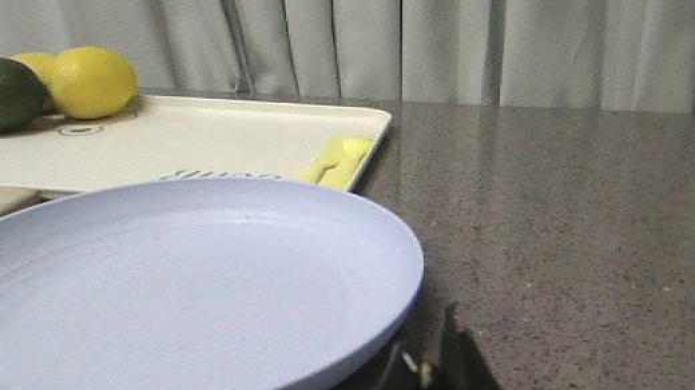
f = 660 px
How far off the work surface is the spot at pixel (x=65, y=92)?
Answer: 3.7 cm
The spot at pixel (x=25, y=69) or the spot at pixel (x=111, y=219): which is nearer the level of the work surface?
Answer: The spot at pixel (x=111, y=219)
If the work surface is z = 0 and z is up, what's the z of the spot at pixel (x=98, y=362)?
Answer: 0.0 cm
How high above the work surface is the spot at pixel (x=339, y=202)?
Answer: 2.8 cm
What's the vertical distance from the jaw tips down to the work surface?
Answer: 9.6 cm
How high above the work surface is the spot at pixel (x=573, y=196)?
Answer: 0.0 cm
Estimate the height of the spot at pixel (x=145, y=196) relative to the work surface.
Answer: 2.6 cm
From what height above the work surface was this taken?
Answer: 17.0 cm
